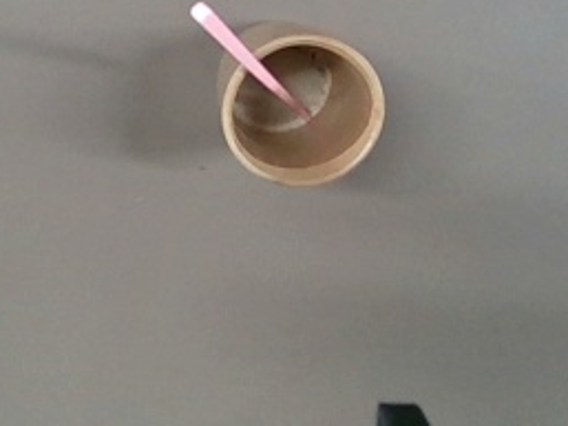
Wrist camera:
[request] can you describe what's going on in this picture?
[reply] a tan round cup sits on a plain grey surface, seen from above, with a thin pink stick leaning inside it. the rest of the surface is mostly bare, with some soft shadows. a small dark piece, probably part of the gripper, pokes in at the bottom edge.
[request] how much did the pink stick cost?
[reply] i can't tell its price from a photo.
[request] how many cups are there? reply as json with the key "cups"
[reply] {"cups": 1}
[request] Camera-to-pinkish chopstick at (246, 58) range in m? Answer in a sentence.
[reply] The camera sees the pinkish chopstick at (246, 58) at a depth of 0.421 meters.
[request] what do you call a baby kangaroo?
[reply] a joey
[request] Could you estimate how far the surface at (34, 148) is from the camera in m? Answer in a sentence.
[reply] Relative to the camera, the surface at (34, 148) sits at a depth of 0.554 meters.
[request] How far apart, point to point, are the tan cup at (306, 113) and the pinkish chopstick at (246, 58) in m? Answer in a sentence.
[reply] The segment joining the tan cup at (306, 113) and the pinkish chopstick at (246, 58) has a length of 0.132 meters.
